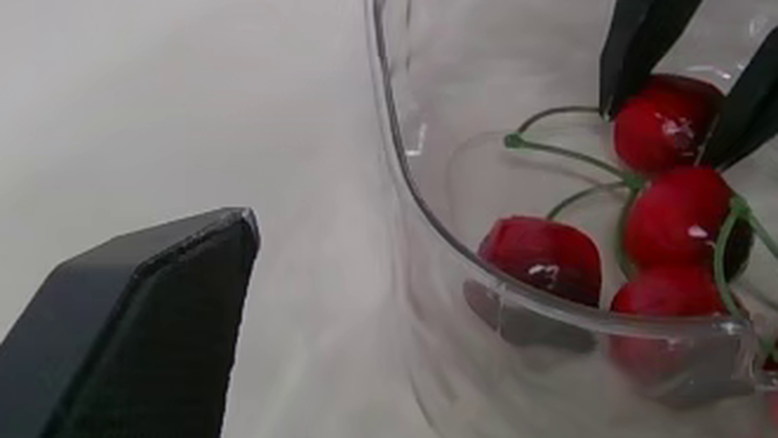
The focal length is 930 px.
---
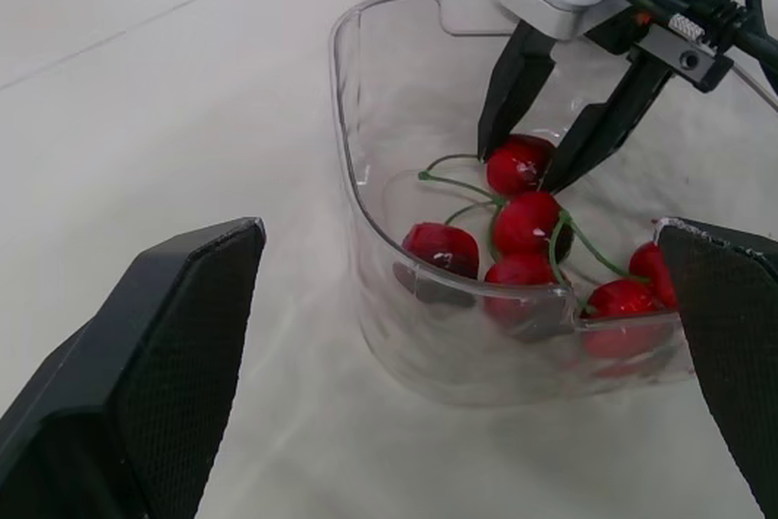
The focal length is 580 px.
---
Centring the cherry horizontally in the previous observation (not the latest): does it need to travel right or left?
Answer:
left
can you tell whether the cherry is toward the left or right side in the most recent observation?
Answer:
right
